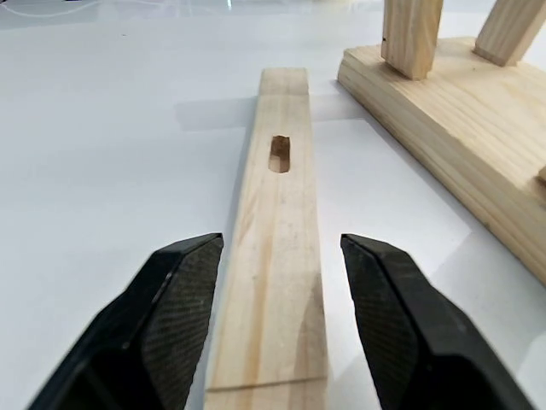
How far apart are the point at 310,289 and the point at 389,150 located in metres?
0.133

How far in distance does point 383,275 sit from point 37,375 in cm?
12.3

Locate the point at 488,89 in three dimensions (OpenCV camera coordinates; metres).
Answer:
(0.152, -0.097, 0.186)

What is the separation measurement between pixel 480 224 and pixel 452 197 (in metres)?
0.021

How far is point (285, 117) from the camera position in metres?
0.164

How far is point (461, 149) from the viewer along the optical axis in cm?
15.0

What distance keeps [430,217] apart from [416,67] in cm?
11.8

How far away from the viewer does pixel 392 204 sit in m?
0.147

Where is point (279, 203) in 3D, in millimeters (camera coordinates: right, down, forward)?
(0, -9, 117)

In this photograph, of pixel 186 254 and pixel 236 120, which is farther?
pixel 236 120

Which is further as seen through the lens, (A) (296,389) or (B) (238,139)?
(B) (238,139)

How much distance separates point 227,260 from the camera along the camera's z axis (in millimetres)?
121

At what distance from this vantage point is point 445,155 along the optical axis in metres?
0.158

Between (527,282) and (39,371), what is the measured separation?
205 millimetres

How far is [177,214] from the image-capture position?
0.453 feet

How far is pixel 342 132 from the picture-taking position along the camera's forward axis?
19.4 cm

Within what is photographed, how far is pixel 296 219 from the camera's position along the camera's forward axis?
0.112 m

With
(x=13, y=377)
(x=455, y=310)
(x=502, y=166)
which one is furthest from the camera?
(x=502, y=166)

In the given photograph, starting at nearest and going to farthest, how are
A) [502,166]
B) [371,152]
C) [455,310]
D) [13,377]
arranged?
1. [455,310]
2. [13,377]
3. [502,166]
4. [371,152]

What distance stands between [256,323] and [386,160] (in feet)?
0.461

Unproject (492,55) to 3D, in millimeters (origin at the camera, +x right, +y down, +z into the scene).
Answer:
(178, -139, 212)

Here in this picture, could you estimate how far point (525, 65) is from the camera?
0.701 ft

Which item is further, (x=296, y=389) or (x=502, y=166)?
(x=502, y=166)
